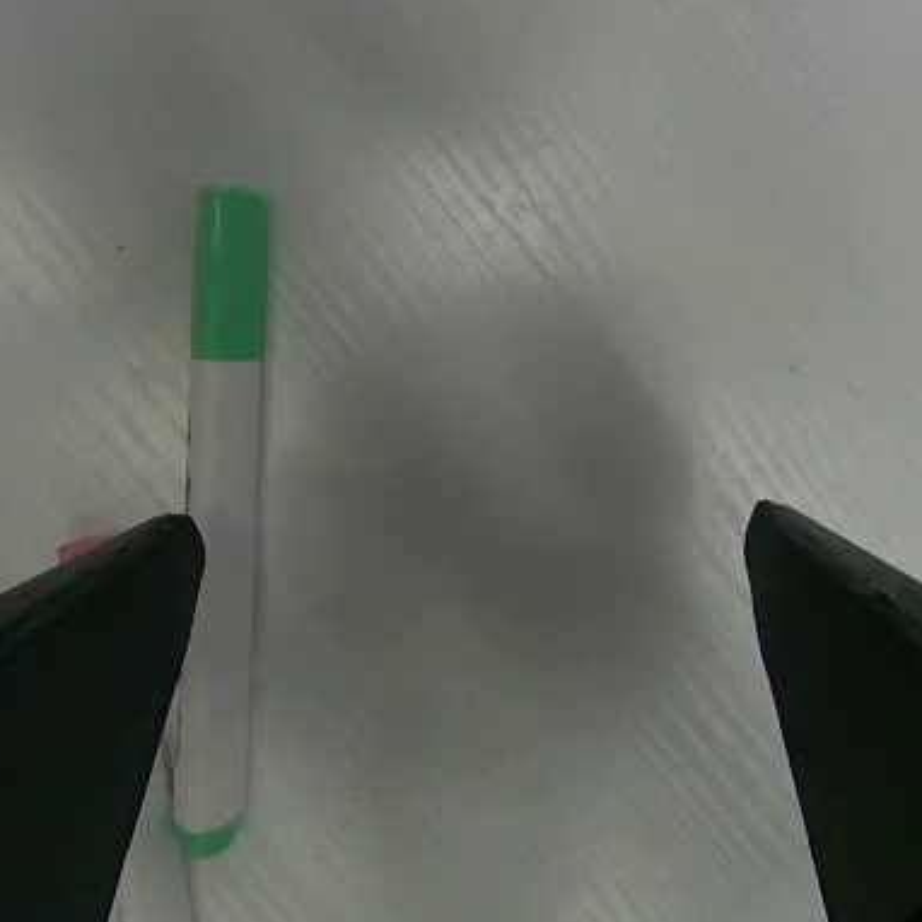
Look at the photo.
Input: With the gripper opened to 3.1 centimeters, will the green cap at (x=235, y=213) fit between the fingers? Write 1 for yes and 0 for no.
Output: 1
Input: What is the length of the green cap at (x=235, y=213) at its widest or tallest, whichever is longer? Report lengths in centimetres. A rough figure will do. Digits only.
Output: 3
